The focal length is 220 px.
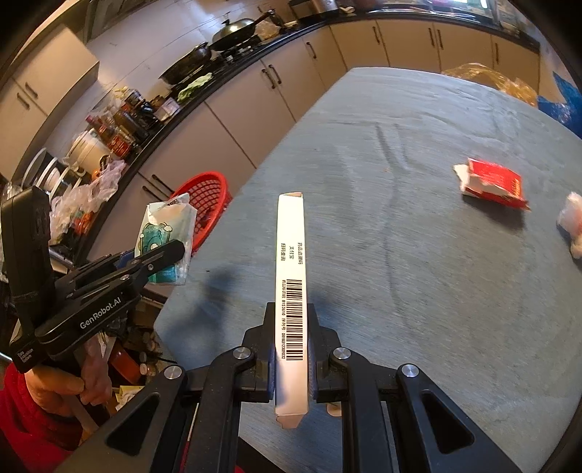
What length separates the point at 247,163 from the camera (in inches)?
40.10

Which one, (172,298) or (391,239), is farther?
(172,298)

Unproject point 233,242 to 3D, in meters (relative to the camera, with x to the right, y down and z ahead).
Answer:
(-0.068, -0.011, 0.279)

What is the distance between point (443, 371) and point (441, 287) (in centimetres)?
7.3

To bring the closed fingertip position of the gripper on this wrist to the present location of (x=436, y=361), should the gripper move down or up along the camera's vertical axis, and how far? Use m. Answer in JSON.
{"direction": "down", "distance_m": 0.053}

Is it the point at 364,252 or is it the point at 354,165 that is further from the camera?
the point at 354,165

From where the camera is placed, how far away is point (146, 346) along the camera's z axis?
41.66 inches

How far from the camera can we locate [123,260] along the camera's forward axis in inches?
6.53

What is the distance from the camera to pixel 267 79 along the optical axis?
34.02 inches

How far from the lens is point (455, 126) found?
0.715 ft

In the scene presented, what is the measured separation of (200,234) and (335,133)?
0.252 m

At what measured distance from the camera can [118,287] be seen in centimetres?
10.7

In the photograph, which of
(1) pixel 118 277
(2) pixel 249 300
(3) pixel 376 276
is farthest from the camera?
(2) pixel 249 300

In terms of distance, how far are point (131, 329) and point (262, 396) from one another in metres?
1.361

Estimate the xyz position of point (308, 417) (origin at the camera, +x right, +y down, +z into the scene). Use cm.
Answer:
(1.9, 14.5, 15.5)

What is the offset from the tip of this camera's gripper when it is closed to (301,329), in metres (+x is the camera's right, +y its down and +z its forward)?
(0.005, -0.001, -0.032)

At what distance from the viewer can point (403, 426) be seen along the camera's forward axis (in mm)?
47

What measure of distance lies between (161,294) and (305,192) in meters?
0.942

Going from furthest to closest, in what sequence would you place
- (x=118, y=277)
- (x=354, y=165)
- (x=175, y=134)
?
(x=175, y=134) → (x=354, y=165) → (x=118, y=277)

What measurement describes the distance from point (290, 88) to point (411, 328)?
49.91 inches

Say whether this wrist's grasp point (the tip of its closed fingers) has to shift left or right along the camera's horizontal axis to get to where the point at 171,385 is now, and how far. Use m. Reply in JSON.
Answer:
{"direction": "left", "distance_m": 0.040}

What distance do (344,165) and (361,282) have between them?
155 millimetres

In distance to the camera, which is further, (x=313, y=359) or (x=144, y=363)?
(x=144, y=363)

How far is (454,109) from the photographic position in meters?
0.230

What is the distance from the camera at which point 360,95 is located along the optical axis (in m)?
0.328

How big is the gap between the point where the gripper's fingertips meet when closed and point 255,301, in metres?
0.106

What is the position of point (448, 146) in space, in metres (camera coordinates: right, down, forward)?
(0.212, -0.137, 0.211)
